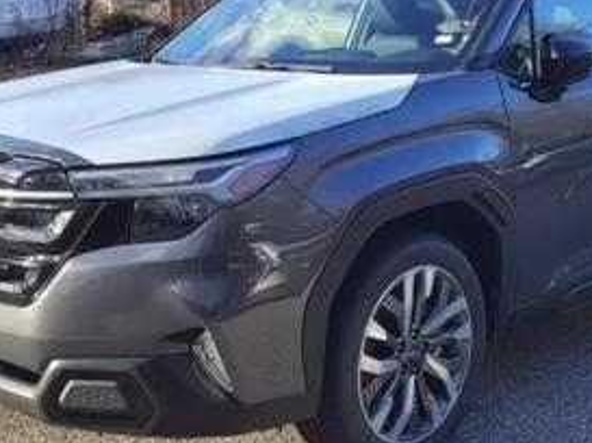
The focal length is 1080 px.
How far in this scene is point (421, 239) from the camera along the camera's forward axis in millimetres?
3584

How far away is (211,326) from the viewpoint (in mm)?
3061

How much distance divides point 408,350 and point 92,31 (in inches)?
901

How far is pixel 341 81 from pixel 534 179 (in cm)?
82

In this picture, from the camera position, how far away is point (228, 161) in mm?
3085

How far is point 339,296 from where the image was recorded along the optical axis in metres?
3.41

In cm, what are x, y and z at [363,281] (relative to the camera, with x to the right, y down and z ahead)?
(22, 19, 342)

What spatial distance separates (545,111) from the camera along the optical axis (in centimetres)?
396

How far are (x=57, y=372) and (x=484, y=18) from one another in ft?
6.48

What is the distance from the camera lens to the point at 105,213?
120 inches

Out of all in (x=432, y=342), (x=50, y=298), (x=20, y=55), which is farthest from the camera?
(x=20, y=55)

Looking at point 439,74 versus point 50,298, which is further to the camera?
point 439,74

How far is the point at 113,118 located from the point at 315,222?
71 centimetres

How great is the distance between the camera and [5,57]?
22677 millimetres

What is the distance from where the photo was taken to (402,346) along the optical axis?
11.8 ft

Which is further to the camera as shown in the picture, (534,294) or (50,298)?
(534,294)

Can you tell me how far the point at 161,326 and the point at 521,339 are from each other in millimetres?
2463

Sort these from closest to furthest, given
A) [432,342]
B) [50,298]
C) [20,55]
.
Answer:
[50,298] → [432,342] → [20,55]

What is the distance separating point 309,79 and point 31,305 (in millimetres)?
1270

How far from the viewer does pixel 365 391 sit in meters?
3.50

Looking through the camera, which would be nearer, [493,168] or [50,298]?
[50,298]

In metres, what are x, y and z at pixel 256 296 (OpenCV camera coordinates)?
(-0.11, 0.22, 3.12)

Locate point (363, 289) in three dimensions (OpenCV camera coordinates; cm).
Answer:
(21, 22, 341)
